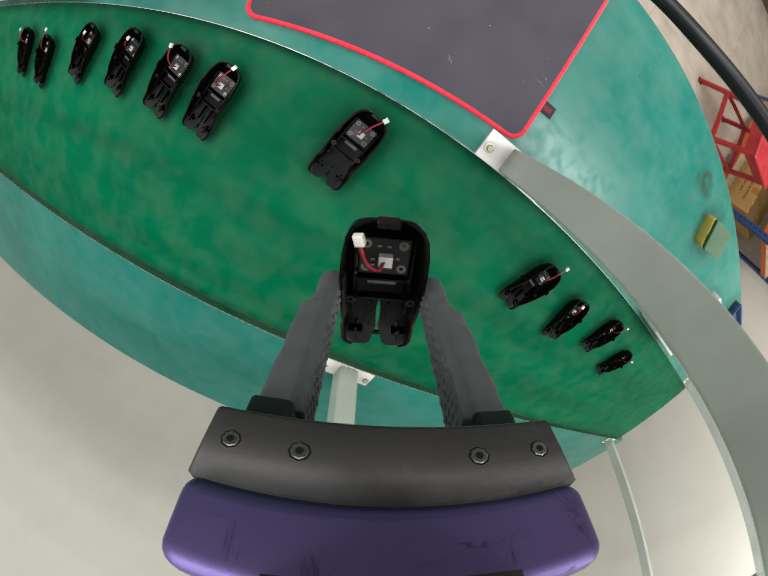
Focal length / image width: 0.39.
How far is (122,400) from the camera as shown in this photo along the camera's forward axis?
734mm

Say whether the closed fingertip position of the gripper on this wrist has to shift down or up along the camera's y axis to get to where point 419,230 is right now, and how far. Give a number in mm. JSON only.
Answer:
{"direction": "up", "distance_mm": 26}

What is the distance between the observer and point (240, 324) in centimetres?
44.6

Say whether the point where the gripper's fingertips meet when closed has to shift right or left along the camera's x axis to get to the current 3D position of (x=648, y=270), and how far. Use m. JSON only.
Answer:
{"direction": "right", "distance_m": 0.137}

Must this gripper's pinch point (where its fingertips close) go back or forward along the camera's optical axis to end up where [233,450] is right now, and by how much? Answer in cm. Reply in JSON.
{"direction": "back", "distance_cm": 12.0}

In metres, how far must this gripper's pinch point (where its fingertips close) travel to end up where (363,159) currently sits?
0.19

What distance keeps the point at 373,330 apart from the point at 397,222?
88 millimetres

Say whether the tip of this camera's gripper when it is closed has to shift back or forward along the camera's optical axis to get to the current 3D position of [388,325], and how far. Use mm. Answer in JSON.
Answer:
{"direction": "forward", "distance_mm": 25}

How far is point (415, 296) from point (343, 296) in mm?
41

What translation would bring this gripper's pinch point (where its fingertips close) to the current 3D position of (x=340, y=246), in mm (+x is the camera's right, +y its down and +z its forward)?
(-54, -53, 208)

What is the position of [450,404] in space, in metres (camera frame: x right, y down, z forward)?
(0.021, 0.037, 0.087)

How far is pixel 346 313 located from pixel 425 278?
0.06m

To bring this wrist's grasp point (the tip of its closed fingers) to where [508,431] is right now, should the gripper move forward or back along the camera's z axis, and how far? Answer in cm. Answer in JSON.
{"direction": "back", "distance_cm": 10.9}

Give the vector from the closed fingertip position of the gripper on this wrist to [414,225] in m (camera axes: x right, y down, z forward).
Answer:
(0.015, -0.028, -0.038)

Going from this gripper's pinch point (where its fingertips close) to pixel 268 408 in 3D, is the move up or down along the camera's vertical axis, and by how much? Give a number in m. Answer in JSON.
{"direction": "down", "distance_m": 0.032}

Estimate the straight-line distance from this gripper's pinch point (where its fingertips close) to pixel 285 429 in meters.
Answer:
0.12

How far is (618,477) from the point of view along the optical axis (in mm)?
740

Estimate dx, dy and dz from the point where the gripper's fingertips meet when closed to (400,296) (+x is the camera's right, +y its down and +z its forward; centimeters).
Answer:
(1.2, 0.5, 0.9)

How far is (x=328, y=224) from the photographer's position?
0.36m

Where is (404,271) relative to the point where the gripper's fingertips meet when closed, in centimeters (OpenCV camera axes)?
(1.3, -0.8, -0.9)
